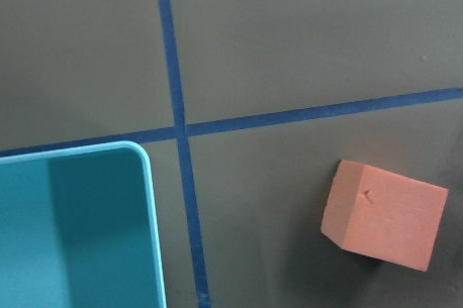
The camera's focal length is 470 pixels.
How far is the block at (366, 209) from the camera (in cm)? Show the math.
Actual size ≈ 8.1 cm
Endpoints: (327, 199), (436, 229)
Size in pixels = √((436 − 327)² + (229 − 199)²) = 113 px
Depth = focal length × actual size ÷ size in pixels = 470 × 8.1 ÷ 113 = 33.7 cm
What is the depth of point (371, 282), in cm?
38.6
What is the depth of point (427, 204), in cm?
32.9
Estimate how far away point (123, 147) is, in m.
0.281
